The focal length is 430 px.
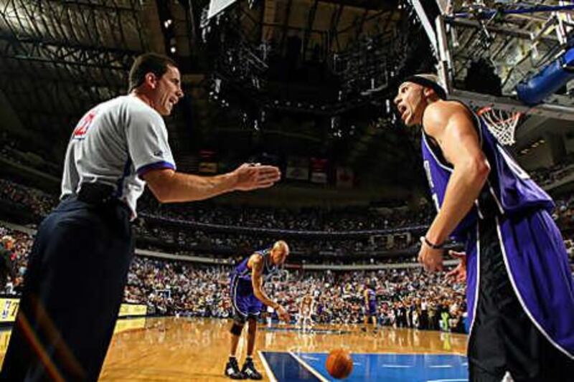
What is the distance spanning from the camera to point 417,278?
27453 millimetres

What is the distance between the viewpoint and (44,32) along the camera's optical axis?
17.9m

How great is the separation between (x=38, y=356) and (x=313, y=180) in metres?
27.1

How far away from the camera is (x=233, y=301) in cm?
627

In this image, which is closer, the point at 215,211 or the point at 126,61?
the point at 126,61

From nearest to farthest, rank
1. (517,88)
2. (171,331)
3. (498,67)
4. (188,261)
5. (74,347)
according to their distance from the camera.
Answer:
1. (74,347)
2. (517,88)
3. (498,67)
4. (171,331)
5. (188,261)

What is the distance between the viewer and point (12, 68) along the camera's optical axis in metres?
20.9

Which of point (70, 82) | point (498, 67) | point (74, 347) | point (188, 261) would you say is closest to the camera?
point (74, 347)

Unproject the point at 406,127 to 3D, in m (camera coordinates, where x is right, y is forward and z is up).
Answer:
(6.33, 22.67, 3.35)

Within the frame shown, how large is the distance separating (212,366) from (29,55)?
1633cm

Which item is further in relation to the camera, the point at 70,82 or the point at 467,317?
the point at 70,82

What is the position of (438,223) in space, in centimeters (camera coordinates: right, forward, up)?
(60, 169, -13)

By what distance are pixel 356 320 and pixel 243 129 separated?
14096 mm

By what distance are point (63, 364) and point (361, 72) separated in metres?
13.3

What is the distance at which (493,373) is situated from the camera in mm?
1475

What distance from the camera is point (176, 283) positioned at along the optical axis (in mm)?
28188

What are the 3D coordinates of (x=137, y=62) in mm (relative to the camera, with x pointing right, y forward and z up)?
(-739, 2113, 634)

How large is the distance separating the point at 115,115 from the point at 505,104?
4051 mm

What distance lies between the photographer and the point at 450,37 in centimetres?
426

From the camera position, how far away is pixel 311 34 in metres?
16.5

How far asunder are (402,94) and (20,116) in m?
30.9

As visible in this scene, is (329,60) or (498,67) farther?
(329,60)

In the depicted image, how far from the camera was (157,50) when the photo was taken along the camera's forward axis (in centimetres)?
1750
